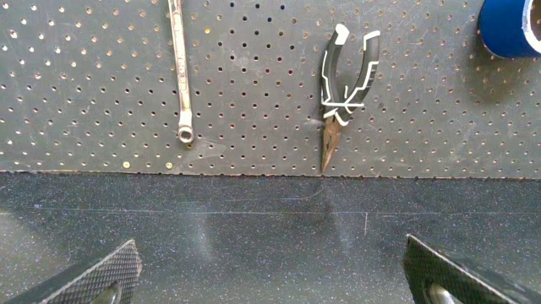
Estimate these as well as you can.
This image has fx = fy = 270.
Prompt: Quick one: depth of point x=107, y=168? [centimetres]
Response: 33.9

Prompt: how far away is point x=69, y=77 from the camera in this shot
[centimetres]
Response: 29.5

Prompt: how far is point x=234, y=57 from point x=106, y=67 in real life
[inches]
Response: 5.4

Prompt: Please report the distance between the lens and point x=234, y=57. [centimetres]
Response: 29.6

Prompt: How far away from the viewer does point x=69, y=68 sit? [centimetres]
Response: 29.1

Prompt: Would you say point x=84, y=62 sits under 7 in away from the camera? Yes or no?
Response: No.

